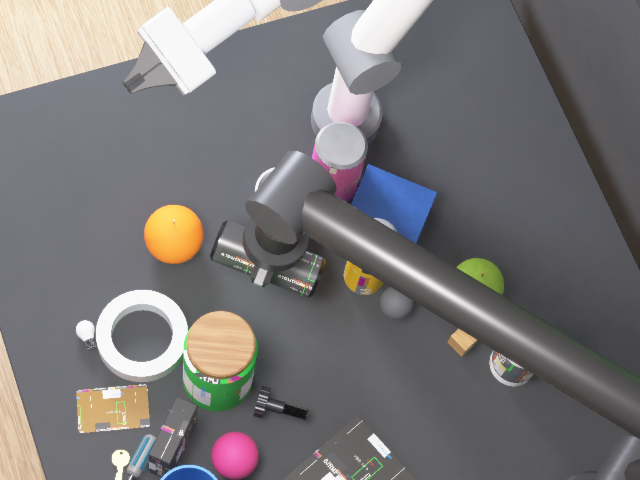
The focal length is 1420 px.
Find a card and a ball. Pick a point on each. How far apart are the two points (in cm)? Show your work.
Card: pixel (113, 408), depth ≈ 173.6 cm
Ball: pixel (395, 304), depth ≈ 178.1 cm
Gap across the image ≈ 36.8 cm
Depth gap = 178.1 − 173.6 = 4.5 cm
Distance = √(gap across the image² + depth gap²) = √(36.8² + 4.5²) = 37.1 cm
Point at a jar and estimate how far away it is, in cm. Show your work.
Location: (219, 361)
Edges: (183, 361), (255, 361)
Size in pixels = 255 − 183 = 72 px
Physical size ≈ 8.3 cm
Depth = focal length × physical size / size in pixels = 1420 × 8.3 / 72 = 163.7 cm
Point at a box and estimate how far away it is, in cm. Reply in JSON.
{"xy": [173, 437], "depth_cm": 164.0}
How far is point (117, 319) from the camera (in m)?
1.770
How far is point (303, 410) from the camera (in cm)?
173.3
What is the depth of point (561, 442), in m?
1.774
